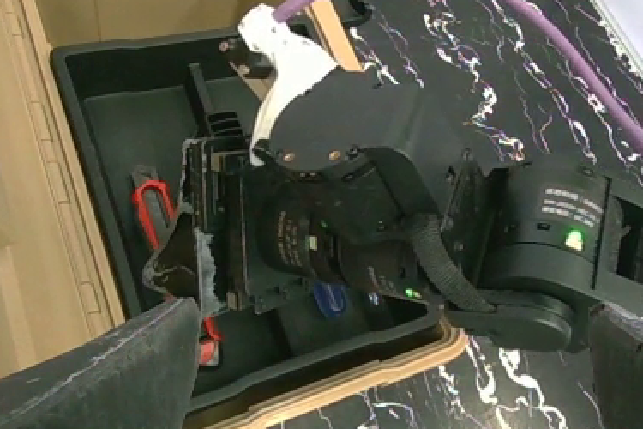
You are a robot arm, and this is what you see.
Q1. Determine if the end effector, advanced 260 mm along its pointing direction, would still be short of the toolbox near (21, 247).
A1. No

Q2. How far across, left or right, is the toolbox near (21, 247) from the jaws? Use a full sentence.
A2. Measured left/right from the fingertips, the toolbox near (21, 247) sits 225 mm to the left.

